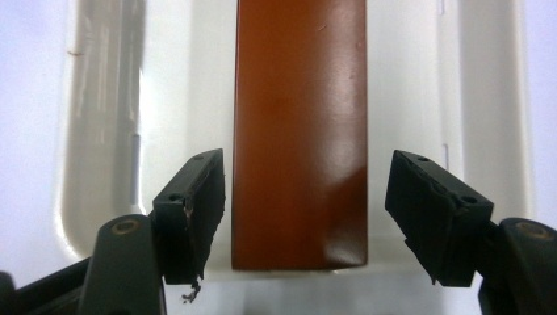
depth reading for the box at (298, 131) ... 99 millimetres.
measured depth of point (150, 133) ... 146 millimetres.
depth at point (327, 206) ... 100 millimetres.
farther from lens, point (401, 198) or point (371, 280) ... Point (371, 280).
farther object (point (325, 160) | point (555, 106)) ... Point (555, 106).
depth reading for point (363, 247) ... 101 millimetres.
